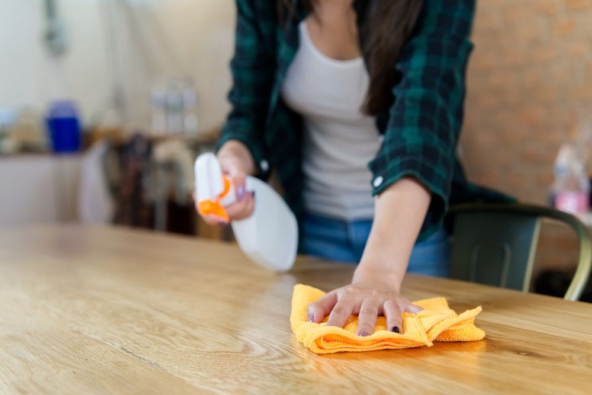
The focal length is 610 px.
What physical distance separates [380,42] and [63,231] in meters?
1.13

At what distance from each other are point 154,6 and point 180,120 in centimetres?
127

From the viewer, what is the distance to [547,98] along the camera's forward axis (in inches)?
122

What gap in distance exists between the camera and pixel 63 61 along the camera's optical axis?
15.4 ft

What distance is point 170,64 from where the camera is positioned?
15.3 ft

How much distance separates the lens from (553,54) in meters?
3.04

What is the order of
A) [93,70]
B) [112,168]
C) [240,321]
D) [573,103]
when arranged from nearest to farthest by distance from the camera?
[240,321] < [573,103] < [112,168] < [93,70]

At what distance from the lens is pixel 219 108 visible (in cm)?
420

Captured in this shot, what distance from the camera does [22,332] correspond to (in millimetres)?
729

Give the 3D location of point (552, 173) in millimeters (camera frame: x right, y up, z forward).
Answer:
(1306, 124, 3119)

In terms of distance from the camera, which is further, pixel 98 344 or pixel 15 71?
pixel 15 71

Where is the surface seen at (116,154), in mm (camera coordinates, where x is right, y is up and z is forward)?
(-1143, 275, 3889)

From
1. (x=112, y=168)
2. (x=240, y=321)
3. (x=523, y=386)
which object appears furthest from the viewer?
(x=112, y=168)

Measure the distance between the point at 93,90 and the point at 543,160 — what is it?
11.1ft

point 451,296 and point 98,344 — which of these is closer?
point 98,344

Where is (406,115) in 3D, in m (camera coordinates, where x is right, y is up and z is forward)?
(0.16, 0.12, 0.88)

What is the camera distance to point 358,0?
1.06 m

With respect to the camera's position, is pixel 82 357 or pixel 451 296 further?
pixel 451 296

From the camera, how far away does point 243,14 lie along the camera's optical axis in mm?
1185

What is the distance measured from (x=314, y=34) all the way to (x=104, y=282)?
575 millimetres

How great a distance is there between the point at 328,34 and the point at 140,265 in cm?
56

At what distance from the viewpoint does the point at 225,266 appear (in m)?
1.11

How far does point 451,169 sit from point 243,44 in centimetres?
53
